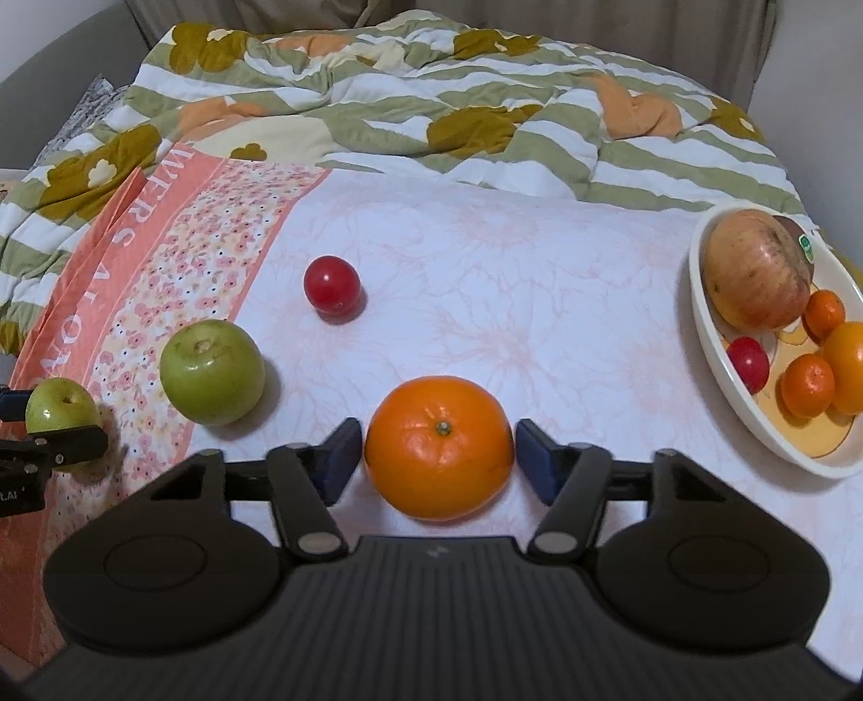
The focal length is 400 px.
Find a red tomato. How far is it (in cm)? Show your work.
Location: (330, 287)
Edge pixels: (332, 255), (332, 315)
Size in pixels = 315 - 255 = 60 px
True size ~ 3.1 cm
Depth = focal length * true size / size in pixels = 400 * 3.1 / 60 = 20.7 cm
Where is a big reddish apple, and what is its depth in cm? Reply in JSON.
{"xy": [755, 270], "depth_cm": 15.6}
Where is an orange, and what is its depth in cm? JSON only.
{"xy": [440, 448], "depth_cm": 12.8}
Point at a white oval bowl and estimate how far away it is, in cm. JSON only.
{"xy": [718, 367], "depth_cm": 16.4}
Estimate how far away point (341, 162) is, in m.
0.58
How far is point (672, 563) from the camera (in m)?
0.04
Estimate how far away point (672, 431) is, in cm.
17.4
